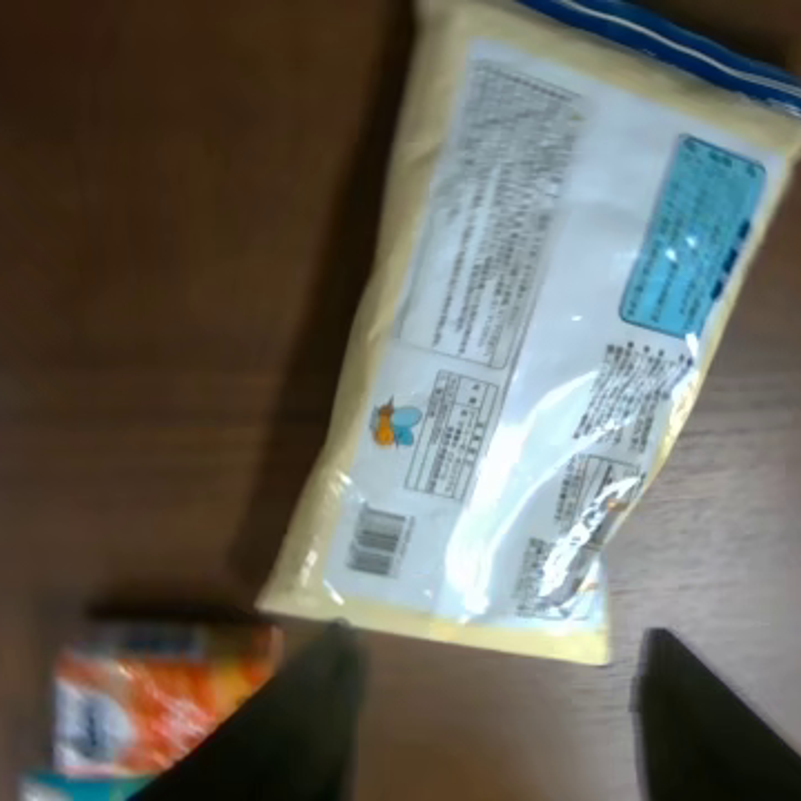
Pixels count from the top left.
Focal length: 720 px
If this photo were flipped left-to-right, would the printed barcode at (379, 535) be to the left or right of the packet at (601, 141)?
right
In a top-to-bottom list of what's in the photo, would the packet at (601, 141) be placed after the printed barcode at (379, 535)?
no
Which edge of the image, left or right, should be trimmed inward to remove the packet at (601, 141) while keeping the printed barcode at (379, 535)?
right
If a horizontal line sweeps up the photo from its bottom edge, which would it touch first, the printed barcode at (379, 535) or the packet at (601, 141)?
the printed barcode
